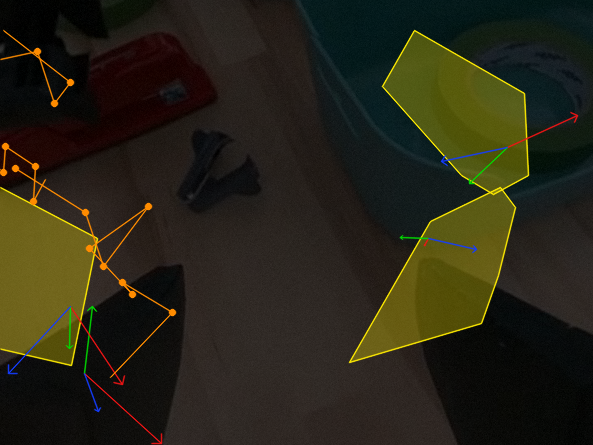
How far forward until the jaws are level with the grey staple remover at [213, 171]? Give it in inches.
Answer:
10.6
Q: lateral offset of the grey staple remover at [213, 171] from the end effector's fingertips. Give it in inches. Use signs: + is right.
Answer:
-1.6
